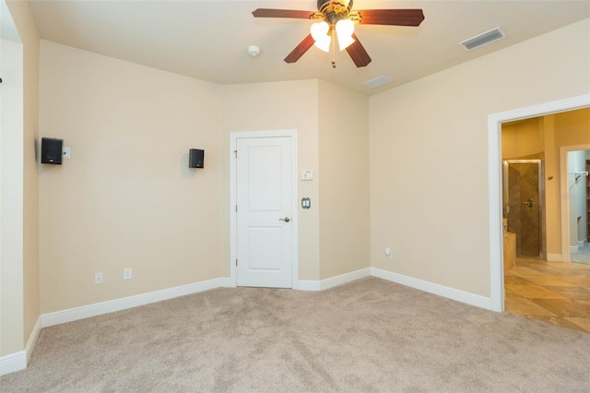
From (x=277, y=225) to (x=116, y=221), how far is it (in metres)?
1.90

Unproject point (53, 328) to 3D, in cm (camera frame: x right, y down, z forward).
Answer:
(-233, 127, 253)

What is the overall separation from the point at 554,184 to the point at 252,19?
5455mm

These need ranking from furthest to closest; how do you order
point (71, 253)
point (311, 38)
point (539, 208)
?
point (539, 208) → point (71, 253) → point (311, 38)

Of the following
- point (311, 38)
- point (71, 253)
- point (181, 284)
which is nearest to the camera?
point (311, 38)

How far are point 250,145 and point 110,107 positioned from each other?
163 centimetres

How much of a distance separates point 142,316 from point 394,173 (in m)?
3.63

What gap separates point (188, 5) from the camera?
7.02 feet

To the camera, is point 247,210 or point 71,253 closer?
point 71,253

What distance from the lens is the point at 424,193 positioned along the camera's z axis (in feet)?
11.5

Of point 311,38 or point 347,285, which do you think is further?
point 347,285

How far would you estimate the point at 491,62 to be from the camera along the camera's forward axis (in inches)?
112

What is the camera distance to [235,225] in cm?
367

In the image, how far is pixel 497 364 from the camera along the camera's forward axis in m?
1.96

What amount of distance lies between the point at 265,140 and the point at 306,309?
7.25 feet

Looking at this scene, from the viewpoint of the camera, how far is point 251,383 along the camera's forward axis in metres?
1.79

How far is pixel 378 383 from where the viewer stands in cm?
178

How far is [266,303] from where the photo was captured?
10.2ft

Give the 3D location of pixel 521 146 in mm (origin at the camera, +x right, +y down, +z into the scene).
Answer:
(4269, -948, 4953)

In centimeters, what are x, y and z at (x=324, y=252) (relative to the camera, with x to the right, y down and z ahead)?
(40, 76, 360)

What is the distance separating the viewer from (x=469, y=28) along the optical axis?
7.93 ft

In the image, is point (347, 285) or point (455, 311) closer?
point (455, 311)

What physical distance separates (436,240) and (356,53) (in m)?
2.51
